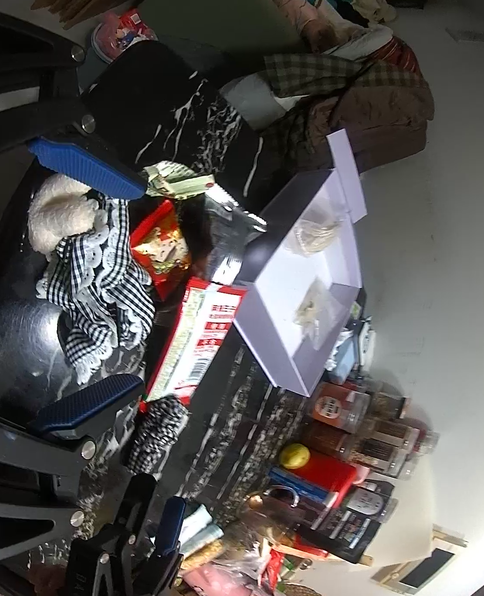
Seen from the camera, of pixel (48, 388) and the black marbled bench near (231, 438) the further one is the black marbled bench near (231, 438).
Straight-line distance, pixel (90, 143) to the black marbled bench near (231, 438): 14.3in.
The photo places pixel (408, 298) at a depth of 25.9in.
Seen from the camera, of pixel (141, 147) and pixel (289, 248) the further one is pixel (289, 248).
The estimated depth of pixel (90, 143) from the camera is 2.5in.
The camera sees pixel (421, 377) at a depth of 22.4in.
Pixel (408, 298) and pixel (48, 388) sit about 31.5in from each other.
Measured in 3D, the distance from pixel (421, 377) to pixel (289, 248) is 21.4in.
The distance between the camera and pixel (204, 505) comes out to 12.6in.
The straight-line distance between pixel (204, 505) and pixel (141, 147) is 18.4in.
